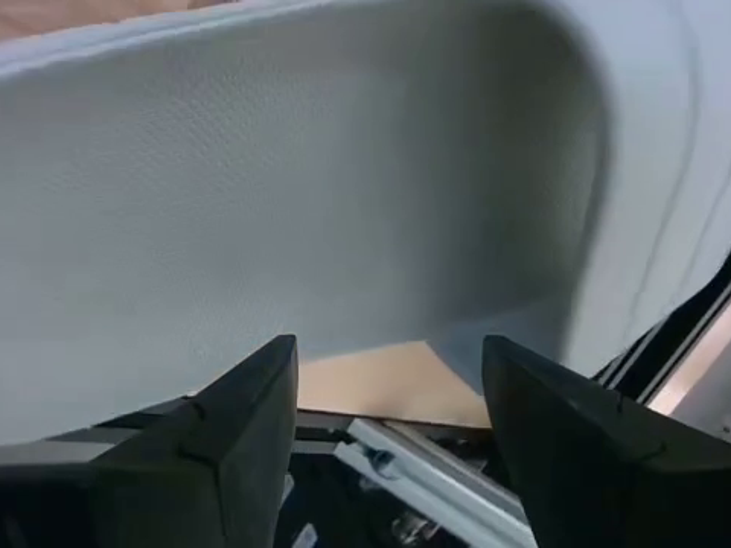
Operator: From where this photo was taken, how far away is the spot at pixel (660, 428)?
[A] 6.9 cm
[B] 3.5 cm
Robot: [A]
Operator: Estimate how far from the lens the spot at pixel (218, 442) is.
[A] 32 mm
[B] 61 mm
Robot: [B]
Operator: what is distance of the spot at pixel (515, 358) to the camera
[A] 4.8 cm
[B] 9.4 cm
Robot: [B]
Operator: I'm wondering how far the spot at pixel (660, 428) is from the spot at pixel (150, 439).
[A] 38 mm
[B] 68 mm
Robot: [B]
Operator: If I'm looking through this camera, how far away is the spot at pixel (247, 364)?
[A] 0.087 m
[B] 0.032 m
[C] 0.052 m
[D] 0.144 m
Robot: [A]
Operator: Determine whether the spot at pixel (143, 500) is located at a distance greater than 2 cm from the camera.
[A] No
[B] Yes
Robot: [B]
